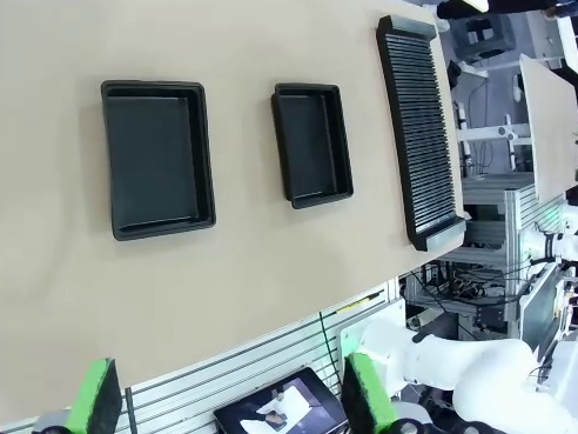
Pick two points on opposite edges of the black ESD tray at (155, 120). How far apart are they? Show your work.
Physical span ≈ 19.0 cm
Edge pixels: (152, 82), (164, 234)
Span in pixels = √((164 − 152)² + (234 − 82)²) = 152 px
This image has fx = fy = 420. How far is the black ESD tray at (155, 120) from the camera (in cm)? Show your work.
Distance from the camera = focal length × physical span ÷ span in pixels = 420 × 19.0 ÷ 152 = 52.5 cm
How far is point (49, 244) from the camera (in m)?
0.467
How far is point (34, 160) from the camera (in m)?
0.452
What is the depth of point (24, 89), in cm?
43.7
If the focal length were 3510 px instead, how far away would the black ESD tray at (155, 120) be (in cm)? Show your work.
Distance from the camera = focal length × physical span ÷ span in pixels = 3510 × 19.0 ÷ 152 = 438.8 cm
